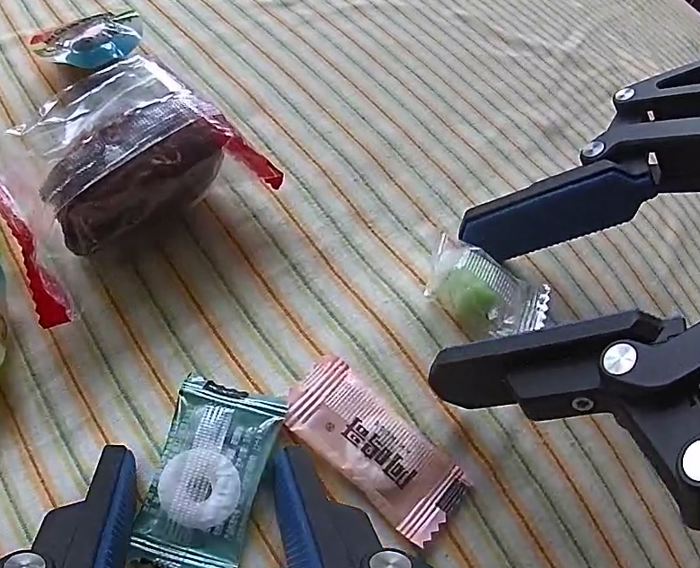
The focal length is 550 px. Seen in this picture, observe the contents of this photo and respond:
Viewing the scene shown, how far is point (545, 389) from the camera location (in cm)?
10.6

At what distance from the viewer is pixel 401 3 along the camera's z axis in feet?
0.768

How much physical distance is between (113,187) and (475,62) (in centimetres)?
16.6

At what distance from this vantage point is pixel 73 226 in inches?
4.83

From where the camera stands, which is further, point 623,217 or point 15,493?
point 623,217

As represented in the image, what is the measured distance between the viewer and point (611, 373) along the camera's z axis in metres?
0.093

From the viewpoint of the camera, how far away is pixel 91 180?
0.120m

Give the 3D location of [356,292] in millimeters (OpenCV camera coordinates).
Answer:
(2, 2, 152)

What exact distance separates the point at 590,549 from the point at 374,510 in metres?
0.065

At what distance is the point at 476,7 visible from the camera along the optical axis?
247 mm

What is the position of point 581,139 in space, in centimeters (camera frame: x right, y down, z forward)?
(9.9, -5.9, 21.1)

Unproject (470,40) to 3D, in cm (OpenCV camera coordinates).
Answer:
(5.9, -10.8, 22.9)

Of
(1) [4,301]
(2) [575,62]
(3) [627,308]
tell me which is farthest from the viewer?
(2) [575,62]

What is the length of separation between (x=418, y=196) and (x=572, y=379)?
0.288 ft

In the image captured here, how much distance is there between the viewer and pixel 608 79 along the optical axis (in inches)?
9.51

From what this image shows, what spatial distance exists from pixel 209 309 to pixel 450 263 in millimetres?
67

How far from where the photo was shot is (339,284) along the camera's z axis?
0.499 ft

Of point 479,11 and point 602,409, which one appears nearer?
point 602,409

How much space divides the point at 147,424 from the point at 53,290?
0.041 m

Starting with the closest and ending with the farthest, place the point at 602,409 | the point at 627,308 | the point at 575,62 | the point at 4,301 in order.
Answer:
the point at 602,409 → the point at 4,301 → the point at 627,308 → the point at 575,62

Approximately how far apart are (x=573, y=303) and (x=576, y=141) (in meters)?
0.080

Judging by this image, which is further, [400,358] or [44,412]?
[400,358]

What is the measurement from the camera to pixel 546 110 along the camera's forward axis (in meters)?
0.215
